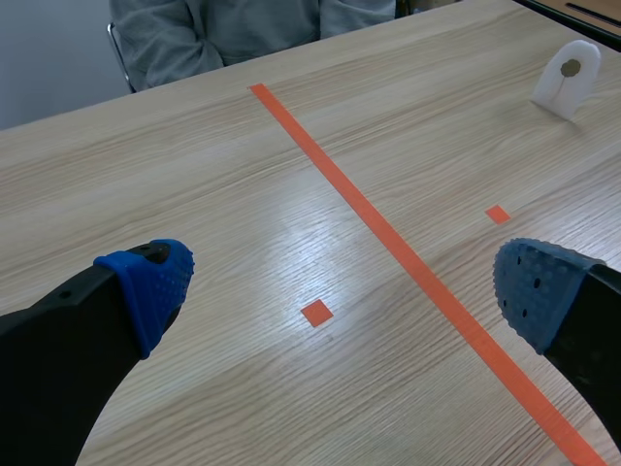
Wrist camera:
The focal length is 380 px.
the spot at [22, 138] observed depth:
18 inches
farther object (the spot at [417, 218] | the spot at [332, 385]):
the spot at [417, 218]
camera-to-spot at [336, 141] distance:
18 inches
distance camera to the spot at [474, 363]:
12 inches
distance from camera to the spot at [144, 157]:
17 inches
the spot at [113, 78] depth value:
41 inches
